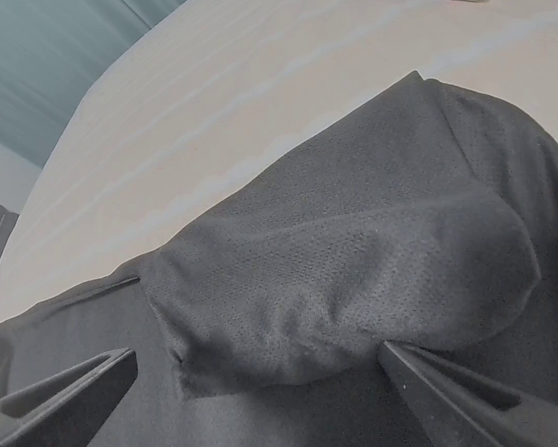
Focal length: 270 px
[request] Estimate how far from the lens pixel 149,390 is. Use centimetres. Digits only.
[reply] 12.2
[request] Estimate how far from the lens pixel 117,45 is. Use centimetres. Digits only.
[reply] 110.3
[request] Estimate how far from the lens pixel 78,151 is. Use centimetres. Digits only.
[reply] 46.1
